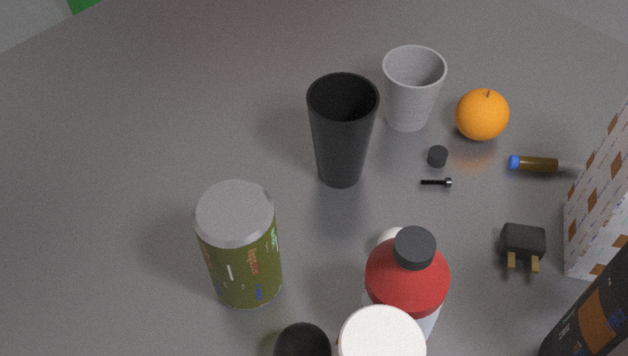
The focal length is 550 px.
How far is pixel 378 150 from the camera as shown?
2.076ft

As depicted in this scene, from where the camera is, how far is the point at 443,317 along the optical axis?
50.9 centimetres

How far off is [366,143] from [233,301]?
19.8 centimetres

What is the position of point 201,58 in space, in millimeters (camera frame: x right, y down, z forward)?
(-150, -159, 733)

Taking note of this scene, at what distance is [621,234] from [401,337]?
0.745 ft

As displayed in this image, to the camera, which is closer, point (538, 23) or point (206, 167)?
point (206, 167)

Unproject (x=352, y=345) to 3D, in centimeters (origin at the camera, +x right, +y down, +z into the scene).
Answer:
(2.6, 11.3, 37.1)

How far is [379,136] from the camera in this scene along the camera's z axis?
64.6 centimetres

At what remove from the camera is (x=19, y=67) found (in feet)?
2.385

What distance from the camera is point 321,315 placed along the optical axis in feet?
1.681

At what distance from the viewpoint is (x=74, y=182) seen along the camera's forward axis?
0.610 metres

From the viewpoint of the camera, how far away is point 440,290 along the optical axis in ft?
1.346

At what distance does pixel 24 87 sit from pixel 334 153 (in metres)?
0.431

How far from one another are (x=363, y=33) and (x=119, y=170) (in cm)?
37.2

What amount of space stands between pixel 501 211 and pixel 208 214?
31.6 centimetres

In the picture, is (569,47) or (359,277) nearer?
(359,277)

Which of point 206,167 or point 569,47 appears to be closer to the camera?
point 206,167

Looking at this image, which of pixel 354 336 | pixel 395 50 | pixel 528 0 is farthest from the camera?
pixel 528 0

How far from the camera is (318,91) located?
1.791ft

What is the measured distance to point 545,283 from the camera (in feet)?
1.735

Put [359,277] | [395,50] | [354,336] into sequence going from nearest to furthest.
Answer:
[354,336], [359,277], [395,50]

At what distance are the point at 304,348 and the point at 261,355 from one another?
0.210 ft

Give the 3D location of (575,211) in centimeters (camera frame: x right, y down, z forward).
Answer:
(25.5, 3.3, 53.9)
